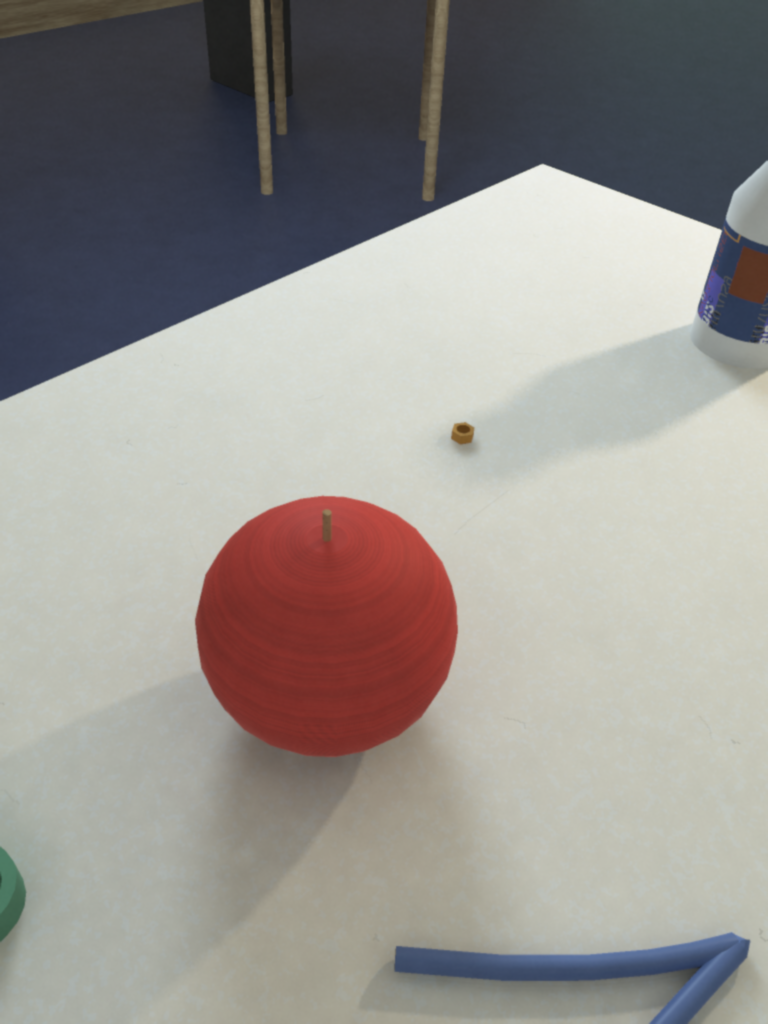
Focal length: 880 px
The vector from the nut at (462, 433) to the spot at (335, 592) has a length of 17.9 cm.
Comparing the spot at (744, 613) with the nut at (462, 433), the object at greater depth is the nut at (462, 433).
The spot at (14, 409) sits 41.0 cm from the camera.
The spot at (765, 308) and the spot at (744, 613) sit about 17.9 cm from each other.
The z-distance from the camera to the spot at (155, 491) is 37.2 cm.
A string stretched from the spot at (453, 966) to the spot at (155, 491) would measure 22.2 cm.
Measured in 3D, the distance from the spot at (537, 607) to the spot at (14, 409) is 25.6 cm.
